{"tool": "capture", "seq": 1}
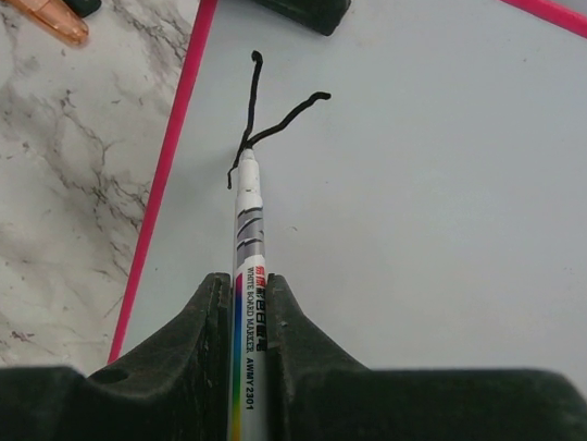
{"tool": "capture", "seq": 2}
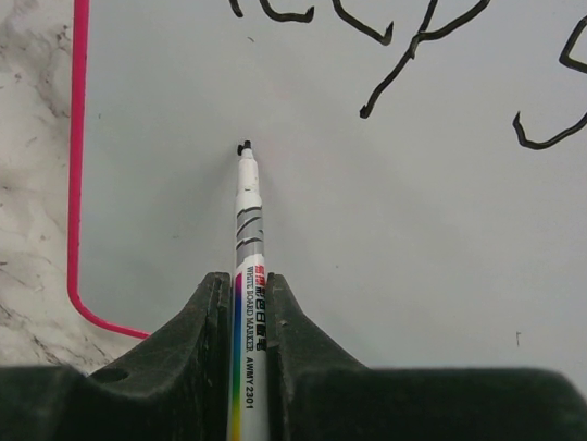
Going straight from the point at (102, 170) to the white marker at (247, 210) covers nine centimetres.
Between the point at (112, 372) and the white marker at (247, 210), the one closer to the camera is the point at (112, 372).
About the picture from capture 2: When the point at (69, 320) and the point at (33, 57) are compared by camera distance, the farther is the point at (33, 57).
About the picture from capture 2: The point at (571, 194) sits twenty-one centimetres from the camera.
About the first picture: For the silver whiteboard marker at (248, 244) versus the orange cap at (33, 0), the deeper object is the orange cap.
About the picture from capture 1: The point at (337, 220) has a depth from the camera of twenty-three centimetres.
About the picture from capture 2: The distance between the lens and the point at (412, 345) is twenty-six centimetres.
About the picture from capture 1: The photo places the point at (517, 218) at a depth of twenty-three centimetres.
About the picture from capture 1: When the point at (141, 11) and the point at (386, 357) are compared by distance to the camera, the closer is the point at (386, 357).
